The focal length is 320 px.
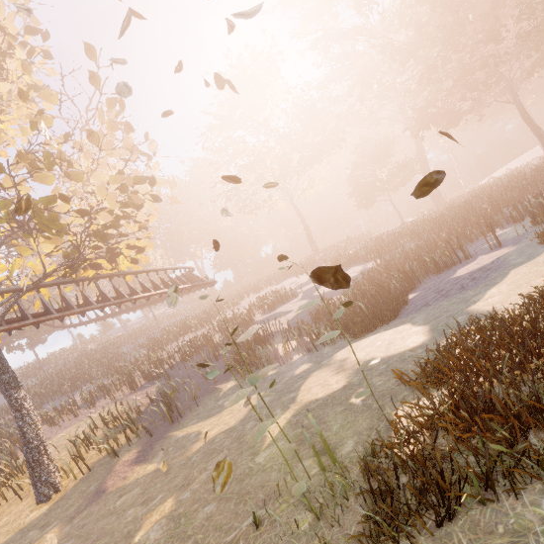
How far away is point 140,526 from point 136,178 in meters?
11.5

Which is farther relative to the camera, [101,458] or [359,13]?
[359,13]

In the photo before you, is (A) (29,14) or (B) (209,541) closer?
(B) (209,541)

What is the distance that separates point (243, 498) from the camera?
5.08 m

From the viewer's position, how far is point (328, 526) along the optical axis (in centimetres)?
357

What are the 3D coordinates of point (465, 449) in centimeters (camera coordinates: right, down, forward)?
(224, 206, 349)

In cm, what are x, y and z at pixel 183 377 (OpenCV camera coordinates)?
(-502, 605, 1788)

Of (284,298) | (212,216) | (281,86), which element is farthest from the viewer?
(212,216)

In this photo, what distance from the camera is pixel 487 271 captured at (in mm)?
10838

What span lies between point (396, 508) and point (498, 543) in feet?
3.46

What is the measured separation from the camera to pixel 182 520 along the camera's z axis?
5483 millimetres

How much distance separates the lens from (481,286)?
952 cm

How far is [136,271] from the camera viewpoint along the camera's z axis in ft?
63.4

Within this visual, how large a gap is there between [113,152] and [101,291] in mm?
7925

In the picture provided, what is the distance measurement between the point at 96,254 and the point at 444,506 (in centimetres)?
1665

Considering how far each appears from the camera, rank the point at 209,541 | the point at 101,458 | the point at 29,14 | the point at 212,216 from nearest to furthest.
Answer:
1. the point at 209,541
2. the point at 29,14
3. the point at 101,458
4. the point at 212,216

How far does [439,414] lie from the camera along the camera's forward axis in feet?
13.3

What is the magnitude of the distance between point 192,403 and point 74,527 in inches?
238

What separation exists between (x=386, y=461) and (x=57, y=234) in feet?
43.6

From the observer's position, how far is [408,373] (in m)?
6.33

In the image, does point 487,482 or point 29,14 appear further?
point 29,14

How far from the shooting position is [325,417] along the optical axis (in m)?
6.38

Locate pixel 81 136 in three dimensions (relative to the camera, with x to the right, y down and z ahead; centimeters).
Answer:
(-718, -510, 1249)
